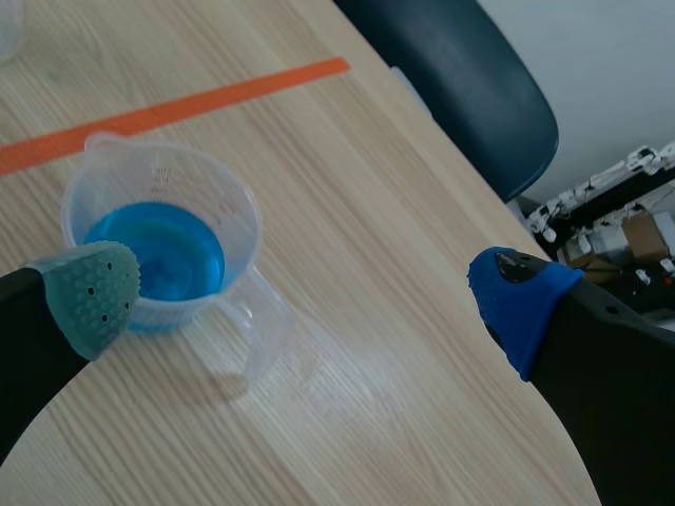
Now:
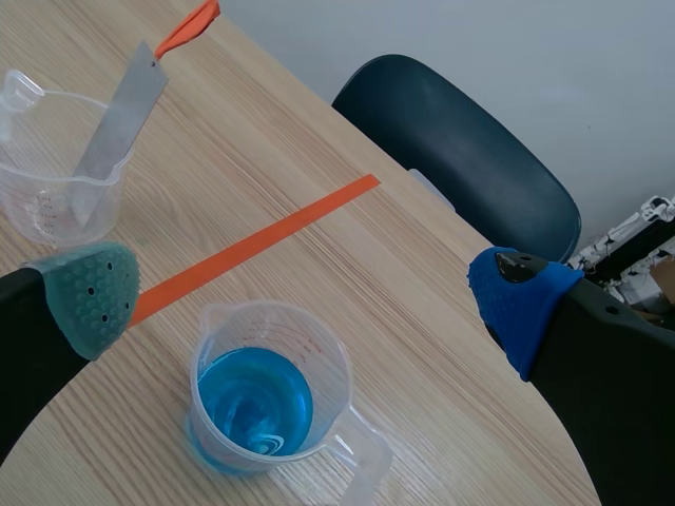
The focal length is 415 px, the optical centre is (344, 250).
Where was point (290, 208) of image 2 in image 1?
[240, 74]
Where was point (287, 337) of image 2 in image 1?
[200, 193]
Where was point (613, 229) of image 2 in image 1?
[596, 175]
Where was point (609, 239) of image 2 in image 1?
[589, 186]
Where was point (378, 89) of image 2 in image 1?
out of view
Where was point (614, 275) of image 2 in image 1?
[586, 223]
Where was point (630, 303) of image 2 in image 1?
[596, 252]
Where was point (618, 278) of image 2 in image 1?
[590, 227]
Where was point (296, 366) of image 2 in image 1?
[212, 229]
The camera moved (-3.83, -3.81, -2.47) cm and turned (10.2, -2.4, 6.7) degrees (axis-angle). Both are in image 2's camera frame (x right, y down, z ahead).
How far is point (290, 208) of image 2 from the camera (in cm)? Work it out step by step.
Match in image 1: (240, 74)
Lens distortion: small
With the camera's turn undone = (240, 74) rotated by (-10.2, 2.4, -6.7) degrees = (249, 168)
Parallax in x = 249 − 290 = -41 px
Pixels from centre = 249 − 344 = -95 px
Depth = (focal length × move right − pixels from centre × move ahead) ÷ parallax = (415 × (-3.83) − (-95) × (-2.47)) ÷ (-41) = (-1589.45 − 234.65) ÷ (-41) = -1824.1 ÷ (-41) = 44.5 cm
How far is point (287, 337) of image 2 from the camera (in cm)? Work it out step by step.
Match in image 1: (200, 193)
Lens distortion: small
With the camera's turn undone = (200, 193) rotated by (-10.2, 2.4, -6.7) degrees = (219, 283)
Parallax in x = 219 − 287 = -68 px
Pixels from centre = 219 − 344 = -125 px
Depth = (focal length × move right − pixels from centre × move ahead) ÷ parallax = (415 × (-3.83) − (-125) × (-2.47)) ÷ (-68) = (-1589.45 − 308.75) ÷ (-68) = -1898.2 ÷ (-68) = 27.9 cm
